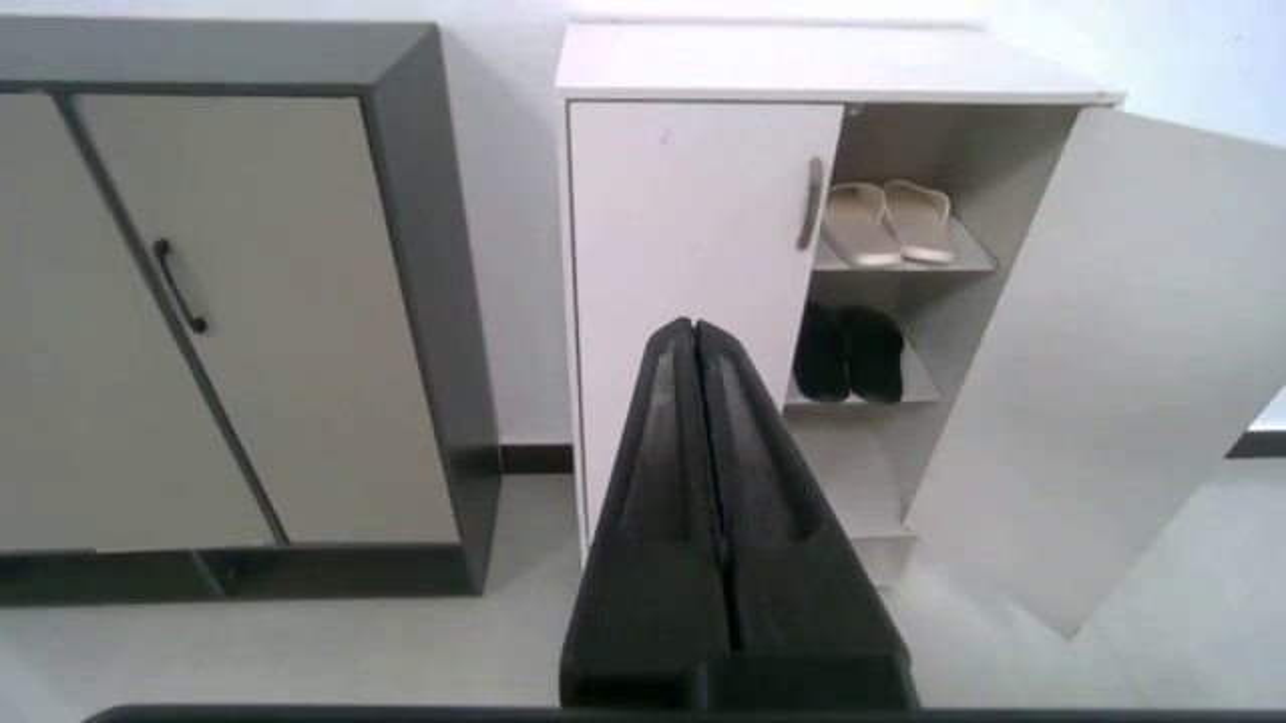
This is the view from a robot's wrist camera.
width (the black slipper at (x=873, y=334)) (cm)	7.2
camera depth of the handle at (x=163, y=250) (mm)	629
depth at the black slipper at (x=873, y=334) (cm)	90.9
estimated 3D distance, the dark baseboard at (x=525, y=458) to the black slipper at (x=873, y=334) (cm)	60.8
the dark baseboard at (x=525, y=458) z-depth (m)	1.165
